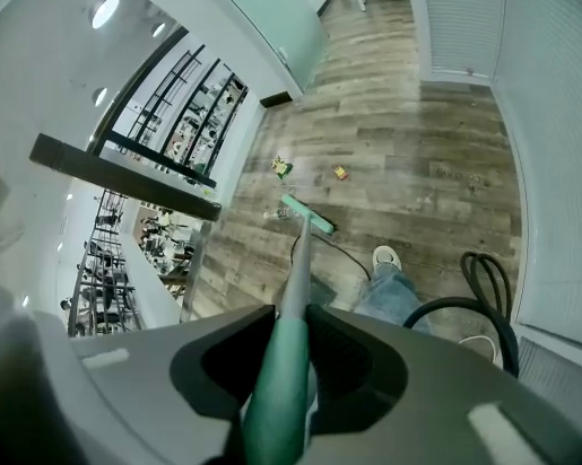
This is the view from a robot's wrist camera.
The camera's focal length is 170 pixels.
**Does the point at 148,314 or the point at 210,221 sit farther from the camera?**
The point at 148,314.

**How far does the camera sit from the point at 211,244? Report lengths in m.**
1.31 m.

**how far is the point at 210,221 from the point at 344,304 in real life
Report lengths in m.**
1.12 m.

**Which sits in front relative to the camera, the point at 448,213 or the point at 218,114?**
The point at 448,213.

